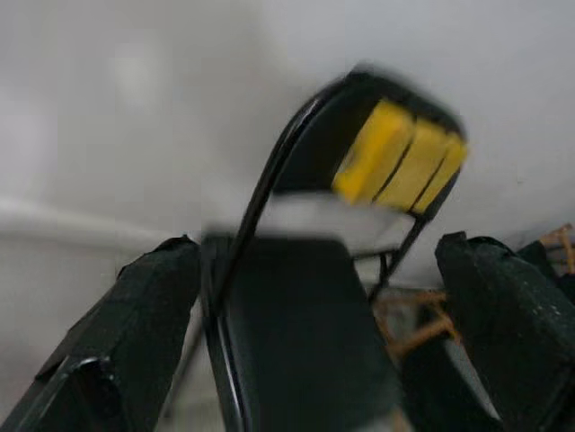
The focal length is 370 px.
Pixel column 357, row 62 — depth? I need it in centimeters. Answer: approx. 50.1 centimeters
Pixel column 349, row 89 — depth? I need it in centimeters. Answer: approx. 42.2 centimeters
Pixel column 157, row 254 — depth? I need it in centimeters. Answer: approx. 8.7 centimeters
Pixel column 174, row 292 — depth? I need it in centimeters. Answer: approx. 8.5 centimeters
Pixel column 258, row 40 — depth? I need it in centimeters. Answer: approx. 45.4 centimeters
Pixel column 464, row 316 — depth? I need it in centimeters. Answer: approx. 8.5 centimeters
